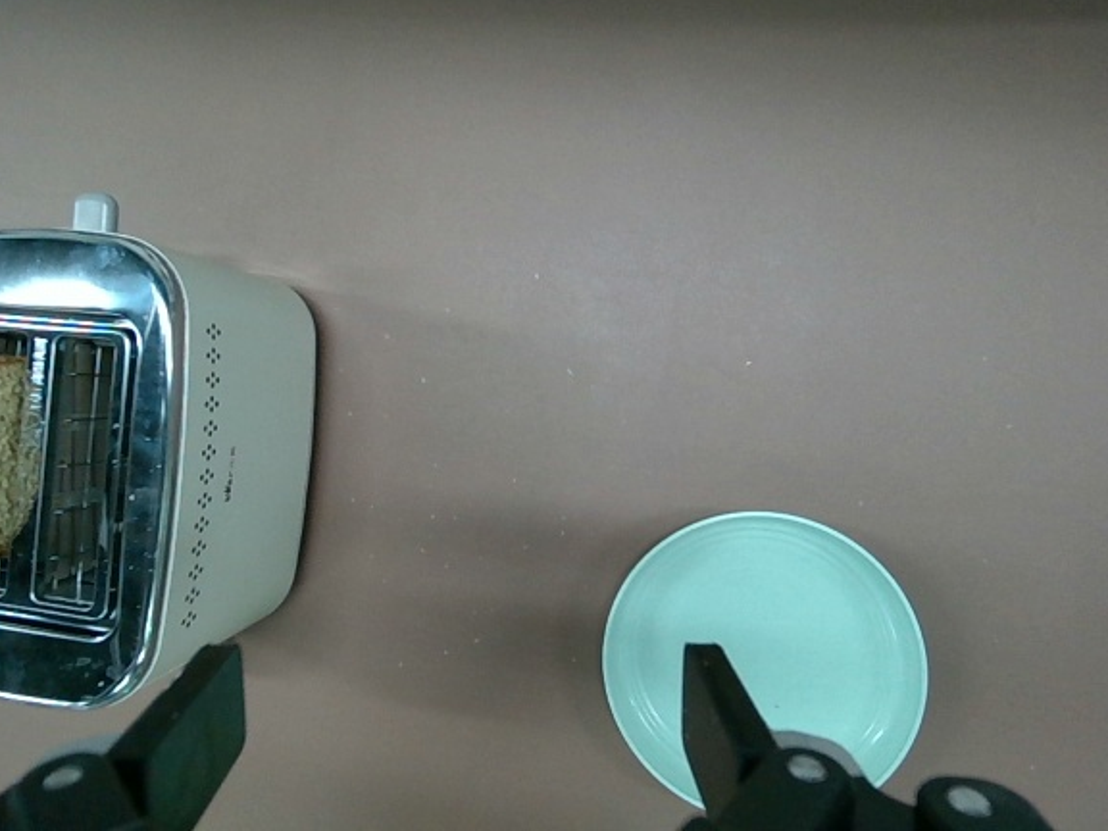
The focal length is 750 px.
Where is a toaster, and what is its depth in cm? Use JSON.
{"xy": [220, 466], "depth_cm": 41.8}
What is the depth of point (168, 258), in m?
0.39
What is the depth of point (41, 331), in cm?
38.4
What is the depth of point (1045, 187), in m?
0.47
